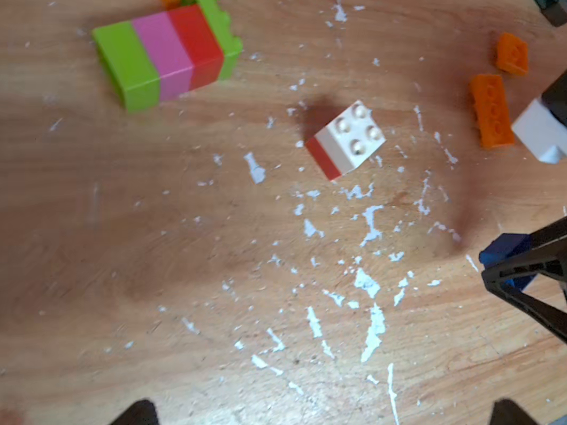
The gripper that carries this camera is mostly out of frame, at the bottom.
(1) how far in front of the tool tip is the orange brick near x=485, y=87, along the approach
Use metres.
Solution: About 0.28 metres.
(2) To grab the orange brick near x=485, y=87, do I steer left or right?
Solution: Easy: right.
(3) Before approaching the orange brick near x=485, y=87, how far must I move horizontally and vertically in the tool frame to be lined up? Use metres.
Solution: You'd move 0.15 metres to the right and 0.04 metres up.
